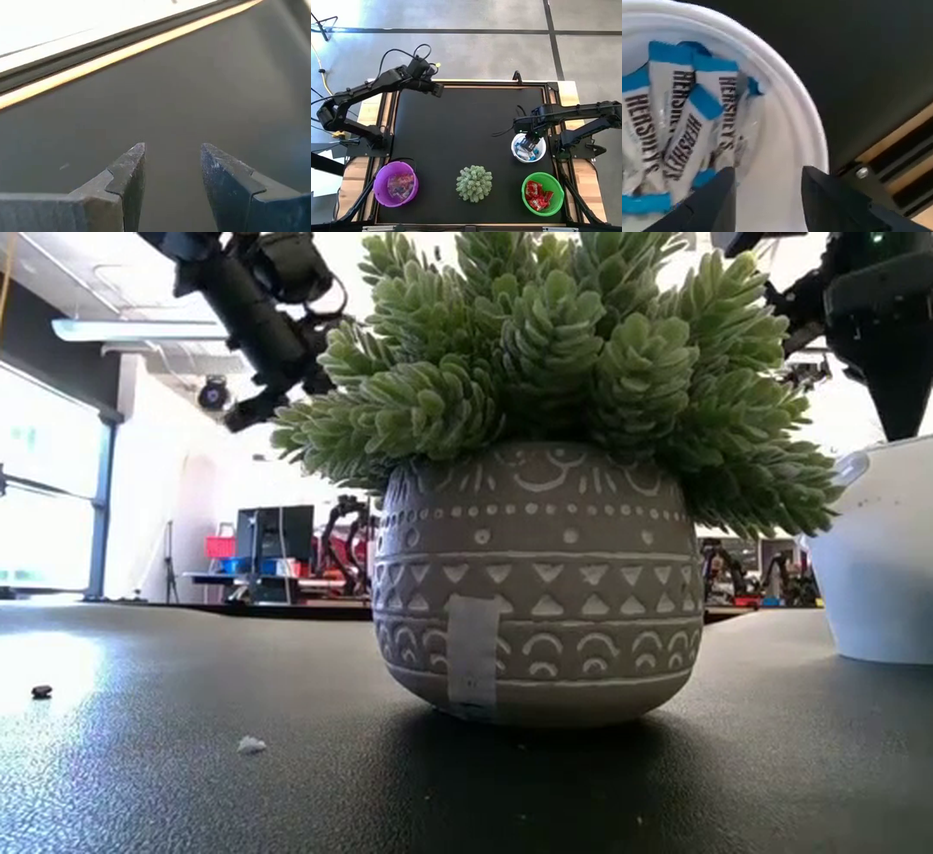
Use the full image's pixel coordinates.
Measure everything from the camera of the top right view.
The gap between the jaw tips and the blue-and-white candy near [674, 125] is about 8.2 cm.
